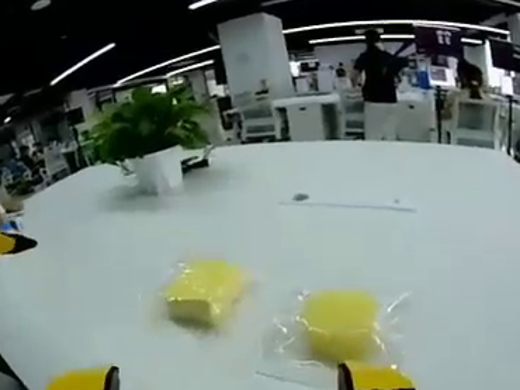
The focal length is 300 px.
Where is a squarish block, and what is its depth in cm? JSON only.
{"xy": [204, 292], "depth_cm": 35.6}
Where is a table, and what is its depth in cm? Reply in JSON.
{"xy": [481, 272], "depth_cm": 30.6}
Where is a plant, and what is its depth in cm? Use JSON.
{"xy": [149, 133], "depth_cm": 76.4}
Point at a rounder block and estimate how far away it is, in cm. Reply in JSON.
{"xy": [340, 323], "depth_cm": 26.7}
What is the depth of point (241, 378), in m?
0.280
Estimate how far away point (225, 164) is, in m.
1.055
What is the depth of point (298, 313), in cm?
34.6
